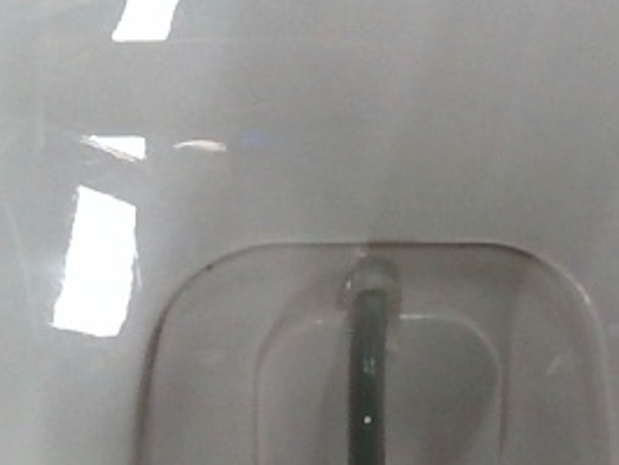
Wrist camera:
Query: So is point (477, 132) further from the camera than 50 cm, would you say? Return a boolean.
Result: false
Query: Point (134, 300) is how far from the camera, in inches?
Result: 8 in
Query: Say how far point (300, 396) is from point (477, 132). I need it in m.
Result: 0.07 m
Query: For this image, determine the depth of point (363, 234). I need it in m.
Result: 0.20 m
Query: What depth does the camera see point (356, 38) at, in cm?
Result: 19 cm
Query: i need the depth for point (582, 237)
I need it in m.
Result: 0.20 m
